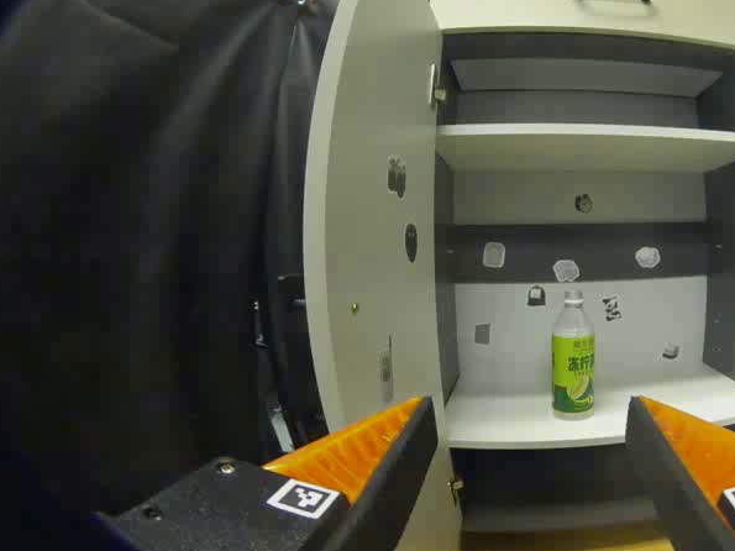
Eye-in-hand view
Input: The bottle @ (x=572, y=357) further away than the spot at (x=500, y=377)?
Output: Nope.
Input: The spot at (x=222, y=239) further away than the cabinet @ (x=597, y=147)?
Output: Yep.
Input: The spot at (x=334, y=256) further away than the spot at (x=449, y=9)?
Output: Nope.
